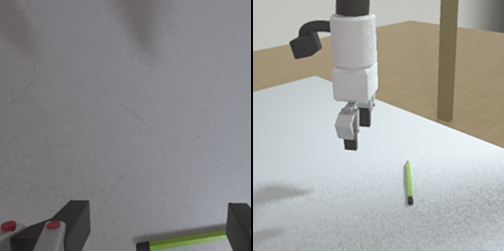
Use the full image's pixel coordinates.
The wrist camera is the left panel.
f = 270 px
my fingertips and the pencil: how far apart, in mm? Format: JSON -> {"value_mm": 110}
